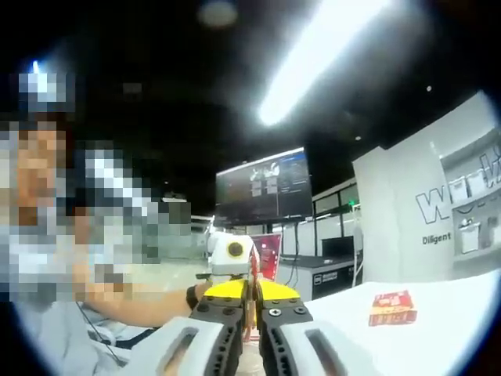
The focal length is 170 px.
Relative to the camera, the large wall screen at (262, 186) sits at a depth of 84.6 cm.
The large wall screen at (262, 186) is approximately 34.2 cm in width.
